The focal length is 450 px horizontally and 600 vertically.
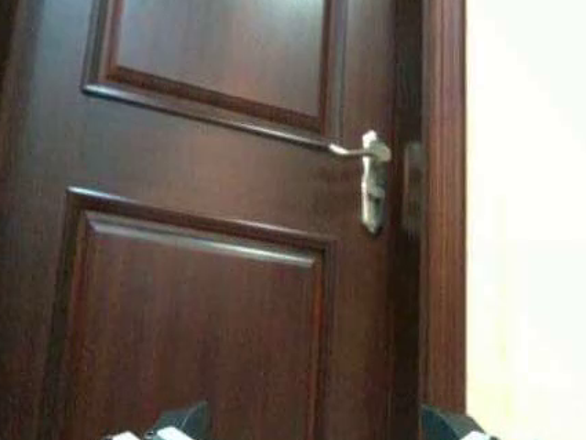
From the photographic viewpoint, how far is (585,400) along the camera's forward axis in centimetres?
76.6

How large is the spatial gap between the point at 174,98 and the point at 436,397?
56.9 centimetres

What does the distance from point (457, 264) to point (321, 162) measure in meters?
0.272

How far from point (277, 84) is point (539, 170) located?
0.497 meters

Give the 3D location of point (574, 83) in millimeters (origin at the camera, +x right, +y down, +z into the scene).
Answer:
(550, -199, 902)

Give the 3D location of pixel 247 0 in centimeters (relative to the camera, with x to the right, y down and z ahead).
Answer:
(-8.4, -30.1, 86.0)

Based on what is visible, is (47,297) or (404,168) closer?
(47,297)

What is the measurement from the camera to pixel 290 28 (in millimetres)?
875

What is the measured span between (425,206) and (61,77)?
62.1cm

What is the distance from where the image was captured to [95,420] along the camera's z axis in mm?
663

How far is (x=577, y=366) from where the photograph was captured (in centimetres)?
77.7

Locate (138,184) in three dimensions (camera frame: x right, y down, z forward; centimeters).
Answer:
(-25.2, -4.3, 74.3)

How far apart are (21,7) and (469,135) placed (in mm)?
769

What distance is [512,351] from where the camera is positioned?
0.754 m

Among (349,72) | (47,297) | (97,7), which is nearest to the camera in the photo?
(47,297)

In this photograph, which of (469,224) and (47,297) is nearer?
(47,297)

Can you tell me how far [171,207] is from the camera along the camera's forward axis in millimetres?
750

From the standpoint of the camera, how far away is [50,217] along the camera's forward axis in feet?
2.291

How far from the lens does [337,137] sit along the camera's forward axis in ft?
2.820

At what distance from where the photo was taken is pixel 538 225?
0.817 meters

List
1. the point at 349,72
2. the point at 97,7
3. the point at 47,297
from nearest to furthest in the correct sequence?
the point at 47,297 < the point at 97,7 < the point at 349,72

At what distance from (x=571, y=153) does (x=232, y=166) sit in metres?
0.639

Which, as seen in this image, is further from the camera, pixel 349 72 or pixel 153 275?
pixel 349 72
